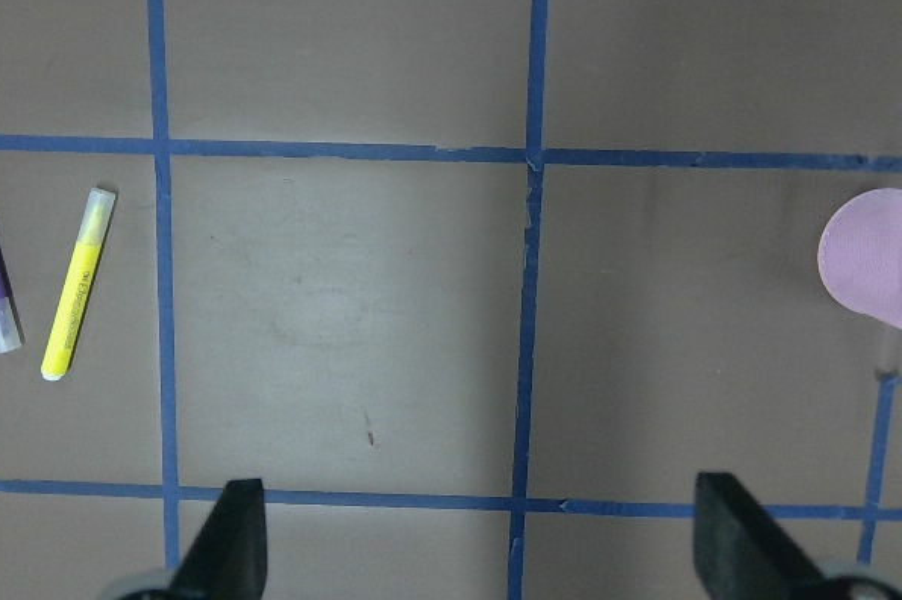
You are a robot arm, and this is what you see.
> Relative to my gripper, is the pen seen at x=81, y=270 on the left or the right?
left
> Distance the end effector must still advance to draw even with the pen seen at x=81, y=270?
30.1 cm
